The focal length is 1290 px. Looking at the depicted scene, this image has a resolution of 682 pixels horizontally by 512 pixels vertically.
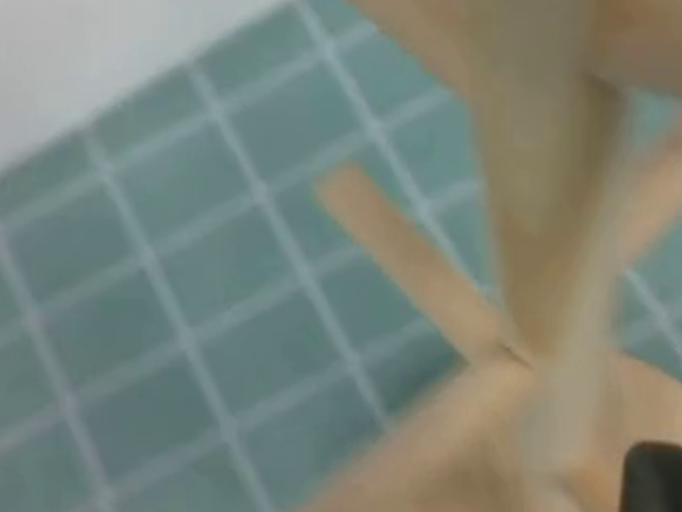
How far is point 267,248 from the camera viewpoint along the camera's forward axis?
46.2cm

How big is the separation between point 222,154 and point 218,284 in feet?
0.176

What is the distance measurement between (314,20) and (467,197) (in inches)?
3.95

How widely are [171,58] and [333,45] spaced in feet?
0.204

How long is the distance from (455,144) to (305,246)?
65 millimetres

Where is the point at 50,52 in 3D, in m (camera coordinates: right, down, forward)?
(-0.103, -0.072, 0.459)

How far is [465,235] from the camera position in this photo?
0.447 meters

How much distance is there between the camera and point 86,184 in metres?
0.489

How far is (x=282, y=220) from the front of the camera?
46.6 cm

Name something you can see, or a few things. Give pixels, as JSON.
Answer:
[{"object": "stand", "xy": [553, 161]}]

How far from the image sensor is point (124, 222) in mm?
479

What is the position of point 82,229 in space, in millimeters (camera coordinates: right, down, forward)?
(-97, -10, 482)

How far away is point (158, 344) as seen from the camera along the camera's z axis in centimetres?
45.4

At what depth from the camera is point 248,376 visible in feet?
1.450

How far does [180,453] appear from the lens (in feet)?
1.427
